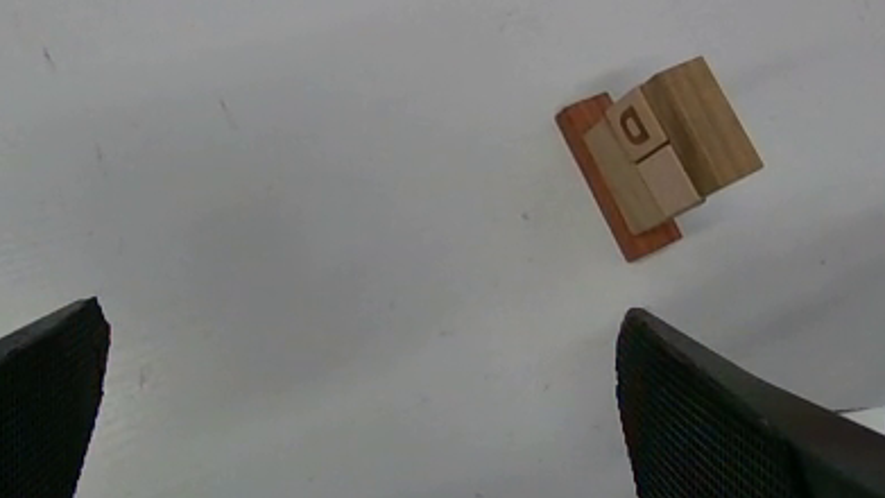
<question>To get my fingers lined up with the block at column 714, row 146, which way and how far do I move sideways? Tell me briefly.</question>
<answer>0.149 meters right, roughly.</answer>
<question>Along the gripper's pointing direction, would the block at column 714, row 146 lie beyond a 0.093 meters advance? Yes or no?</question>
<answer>yes</answer>
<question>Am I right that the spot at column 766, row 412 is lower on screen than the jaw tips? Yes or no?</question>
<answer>Yes.</answer>
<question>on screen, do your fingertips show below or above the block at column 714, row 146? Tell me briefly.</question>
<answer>In the photo, the fingertips are below the block at column 714, row 146.</answer>
